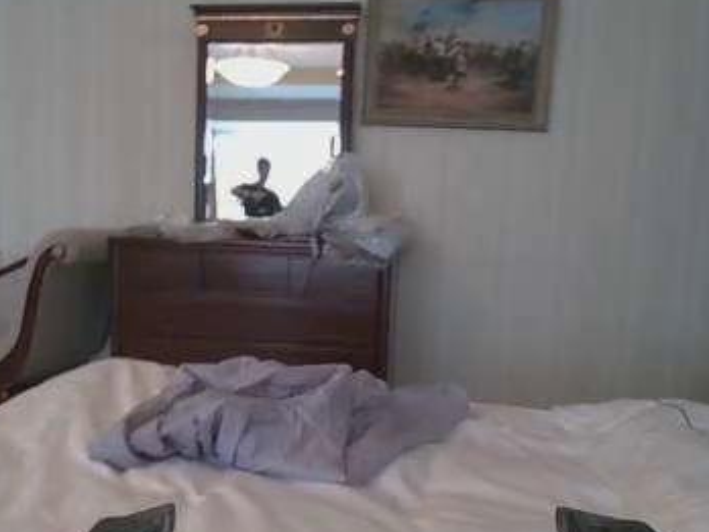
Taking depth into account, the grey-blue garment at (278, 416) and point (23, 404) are 1.8 feet apart.
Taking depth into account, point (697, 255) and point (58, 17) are 9.8 feet apart.
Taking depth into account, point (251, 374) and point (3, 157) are 9.8 feet apart.
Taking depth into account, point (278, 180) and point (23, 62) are 4.4 feet apart.
